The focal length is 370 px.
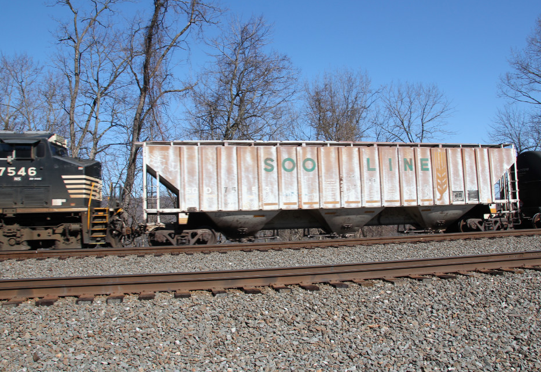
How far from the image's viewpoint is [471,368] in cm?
367

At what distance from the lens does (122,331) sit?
448 cm

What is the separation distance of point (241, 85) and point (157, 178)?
498 inches

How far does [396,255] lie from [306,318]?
18.3ft

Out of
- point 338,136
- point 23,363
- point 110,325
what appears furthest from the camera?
point 338,136

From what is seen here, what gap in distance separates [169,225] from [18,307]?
21.8ft

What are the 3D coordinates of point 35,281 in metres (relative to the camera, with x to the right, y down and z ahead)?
(-3.79, 1.54, 6.02)

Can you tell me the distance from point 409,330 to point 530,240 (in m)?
9.30

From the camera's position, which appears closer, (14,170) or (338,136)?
(14,170)

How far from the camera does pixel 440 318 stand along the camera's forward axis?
4777 mm

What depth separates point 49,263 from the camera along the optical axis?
9018 mm

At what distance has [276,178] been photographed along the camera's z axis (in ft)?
39.2

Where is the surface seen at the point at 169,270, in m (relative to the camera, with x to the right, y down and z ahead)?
(-2.17, 1.82, 8.02)

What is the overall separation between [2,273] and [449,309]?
8.76 metres

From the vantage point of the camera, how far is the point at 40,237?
11097 millimetres

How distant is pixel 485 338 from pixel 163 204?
10825 millimetres

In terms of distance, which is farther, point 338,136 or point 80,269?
point 338,136

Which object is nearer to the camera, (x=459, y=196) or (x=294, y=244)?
(x=294, y=244)

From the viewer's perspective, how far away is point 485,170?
1364cm

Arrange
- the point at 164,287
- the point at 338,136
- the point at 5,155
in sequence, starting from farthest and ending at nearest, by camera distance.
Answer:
the point at 338,136 > the point at 5,155 > the point at 164,287

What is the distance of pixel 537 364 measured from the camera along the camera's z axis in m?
3.74

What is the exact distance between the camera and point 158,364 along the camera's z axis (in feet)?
12.2

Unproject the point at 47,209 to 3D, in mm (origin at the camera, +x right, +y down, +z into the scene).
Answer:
(-6490, 682, 10887)
